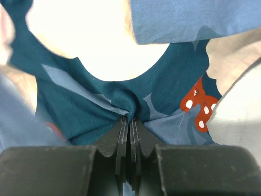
the spot at (171, 80) or the spot at (235, 95) nearer to camera
Tell me briefly. -> The spot at (171, 80).
Estimate depth: the red polka-dot bow at (209, 100). Answer in centimetres. Tell me briefly. -> It's roughly 18.0 cm from the lens.
How far into the scene is the spot at (65, 14), counting from the camera, in centimetres? Tell me briefly. -> Looks like 16.4 cm.
Along the viewing direction, how far away is the spot at (110, 86), in centimetres? Tell me briefly. -> 15.6 cm or so.
How far from the red polka-dot bow at (209, 100) is the spot at (61, 10), in centimetres? Tell me briefly. -> Just about 18.6 cm.
Range to the spot at (61, 10), in centimetres? Tell me briefly. -> Looks like 16.4 cm.
The spot at (17, 37) is how far from the camera, in centimetres? Tell me briefly. -> It's roughly 17.6 cm from the lens.
Where along the depth axis is the spot at (240, 67), counting from the camera, in centimetres? Tell me briefly. -> Close to 17.9 cm.
